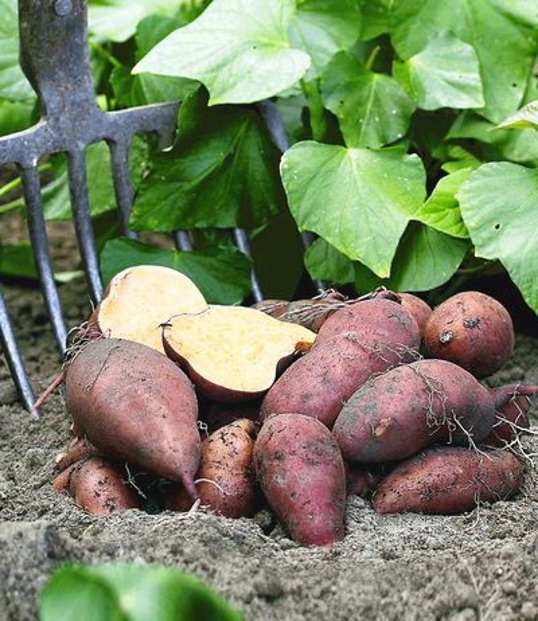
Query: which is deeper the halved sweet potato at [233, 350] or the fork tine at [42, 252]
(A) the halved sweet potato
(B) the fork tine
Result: (B)
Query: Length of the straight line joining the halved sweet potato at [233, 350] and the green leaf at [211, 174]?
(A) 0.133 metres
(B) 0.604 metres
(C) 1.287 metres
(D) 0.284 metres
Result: (D)
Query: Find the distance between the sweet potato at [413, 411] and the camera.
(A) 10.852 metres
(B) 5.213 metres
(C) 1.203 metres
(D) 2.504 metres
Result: (C)
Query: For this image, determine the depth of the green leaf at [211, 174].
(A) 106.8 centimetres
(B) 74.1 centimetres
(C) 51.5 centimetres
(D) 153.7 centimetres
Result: (D)
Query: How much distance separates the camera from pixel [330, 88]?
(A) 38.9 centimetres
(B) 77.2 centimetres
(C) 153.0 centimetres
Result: (C)
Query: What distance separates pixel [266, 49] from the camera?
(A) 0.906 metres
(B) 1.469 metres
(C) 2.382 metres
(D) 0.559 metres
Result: (B)
